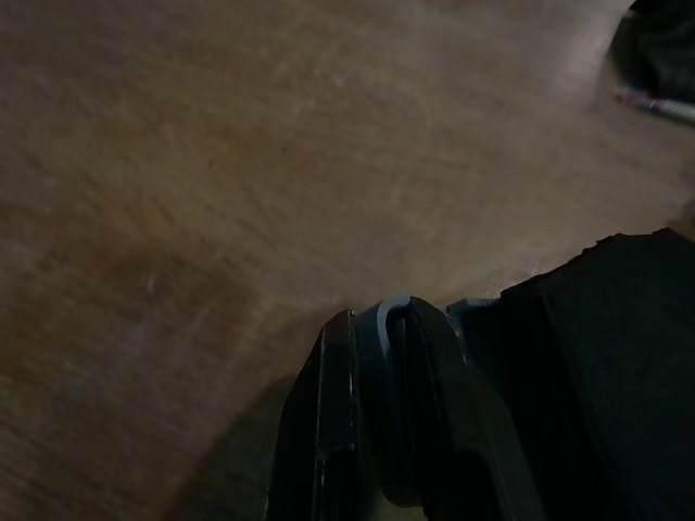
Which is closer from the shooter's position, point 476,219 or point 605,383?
point 605,383

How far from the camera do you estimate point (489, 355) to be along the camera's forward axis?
10.8cm

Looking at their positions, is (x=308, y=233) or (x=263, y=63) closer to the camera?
(x=308, y=233)

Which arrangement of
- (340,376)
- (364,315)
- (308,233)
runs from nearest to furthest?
(340,376), (364,315), (308,233)

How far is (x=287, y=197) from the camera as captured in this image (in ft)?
0.529

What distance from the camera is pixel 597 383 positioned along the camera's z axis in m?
0.093

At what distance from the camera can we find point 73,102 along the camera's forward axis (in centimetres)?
17.4

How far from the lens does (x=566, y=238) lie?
0.175 meters

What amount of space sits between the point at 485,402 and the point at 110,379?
0.096 m

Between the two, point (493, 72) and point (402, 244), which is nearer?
point (402, 244)

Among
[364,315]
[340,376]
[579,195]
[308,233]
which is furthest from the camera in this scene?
[579,195]

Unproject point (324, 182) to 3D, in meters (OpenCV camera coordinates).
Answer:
(-0.009, -0.027, 0.168)

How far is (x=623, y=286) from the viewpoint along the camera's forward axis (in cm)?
11.3

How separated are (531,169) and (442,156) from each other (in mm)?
40

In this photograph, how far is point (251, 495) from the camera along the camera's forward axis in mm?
106

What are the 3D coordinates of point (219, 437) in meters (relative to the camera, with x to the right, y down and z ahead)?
(-0.033, 0.047, 0.112)

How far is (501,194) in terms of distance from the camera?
181 millimetres

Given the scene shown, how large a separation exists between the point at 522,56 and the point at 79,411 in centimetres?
25.2

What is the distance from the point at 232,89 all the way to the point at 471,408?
169 millimetres

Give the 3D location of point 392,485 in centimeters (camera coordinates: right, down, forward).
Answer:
(0.9, 4.6, 8.7)

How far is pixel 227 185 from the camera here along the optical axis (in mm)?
160

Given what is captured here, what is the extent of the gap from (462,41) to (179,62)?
0.472ft

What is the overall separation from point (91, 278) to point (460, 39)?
211mm
